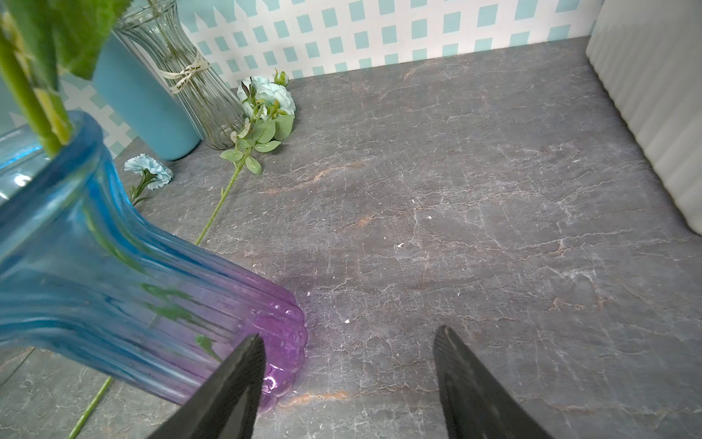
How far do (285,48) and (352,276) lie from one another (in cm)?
57.1

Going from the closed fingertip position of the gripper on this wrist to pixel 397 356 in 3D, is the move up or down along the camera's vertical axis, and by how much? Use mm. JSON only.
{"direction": "down", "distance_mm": 68}

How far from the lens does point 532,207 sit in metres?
0.266

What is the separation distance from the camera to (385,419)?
196 millimetres

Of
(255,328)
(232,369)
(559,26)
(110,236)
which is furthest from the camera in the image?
(559,26)

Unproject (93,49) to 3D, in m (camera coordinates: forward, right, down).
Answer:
(0.081, -0.083, -0.050)

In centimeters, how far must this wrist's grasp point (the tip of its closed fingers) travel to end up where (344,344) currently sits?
15.5

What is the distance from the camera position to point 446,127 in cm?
37.1

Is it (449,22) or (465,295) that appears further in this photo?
(449,22)

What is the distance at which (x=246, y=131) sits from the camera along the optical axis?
16.30 inches

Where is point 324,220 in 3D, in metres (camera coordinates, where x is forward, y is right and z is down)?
(0.329, -0.028, 0.009)

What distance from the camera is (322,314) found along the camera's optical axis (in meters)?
0.257

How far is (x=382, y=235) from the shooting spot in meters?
0.293

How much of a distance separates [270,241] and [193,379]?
198 mm

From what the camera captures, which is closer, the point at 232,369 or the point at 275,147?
the point at 232,369

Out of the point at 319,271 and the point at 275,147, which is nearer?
the point at 319,271

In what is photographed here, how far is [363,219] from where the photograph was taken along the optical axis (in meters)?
0.313

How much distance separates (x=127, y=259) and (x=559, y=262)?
32.1cm

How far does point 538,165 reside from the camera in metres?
0.293

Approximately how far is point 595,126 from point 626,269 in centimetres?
18.5

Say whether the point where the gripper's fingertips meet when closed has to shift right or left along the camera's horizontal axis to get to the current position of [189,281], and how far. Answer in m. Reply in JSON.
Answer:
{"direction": "left", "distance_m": 0.087}

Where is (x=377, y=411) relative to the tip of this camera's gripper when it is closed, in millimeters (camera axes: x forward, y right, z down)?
(105, 25, 100)

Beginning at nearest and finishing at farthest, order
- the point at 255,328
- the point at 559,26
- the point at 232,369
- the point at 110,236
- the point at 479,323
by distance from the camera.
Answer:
the point at 232,369 → the point at 110,236 → the point at 255,328 → the point at 479,323 → the point at 559,26

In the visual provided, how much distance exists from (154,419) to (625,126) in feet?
1.957

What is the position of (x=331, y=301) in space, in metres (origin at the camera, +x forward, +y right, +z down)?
(0.262, -0.014, 0.088)

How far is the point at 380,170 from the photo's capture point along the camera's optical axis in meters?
0.355

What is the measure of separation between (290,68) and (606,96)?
616 millimetres
